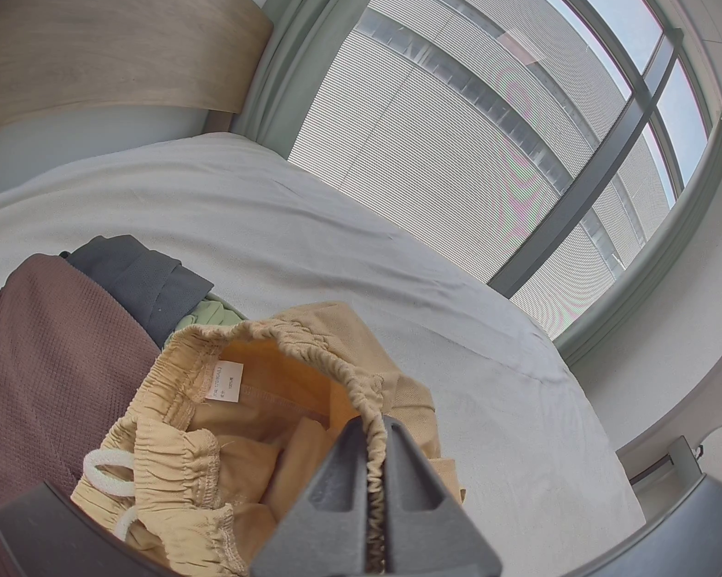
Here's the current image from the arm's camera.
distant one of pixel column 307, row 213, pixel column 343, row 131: pixel column 343, row 131
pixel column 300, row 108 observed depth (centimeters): 79
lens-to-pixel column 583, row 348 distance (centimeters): 130
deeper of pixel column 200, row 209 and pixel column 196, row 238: pixel column 200, row 209
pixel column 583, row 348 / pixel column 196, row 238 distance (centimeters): 217
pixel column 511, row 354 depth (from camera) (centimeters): 61
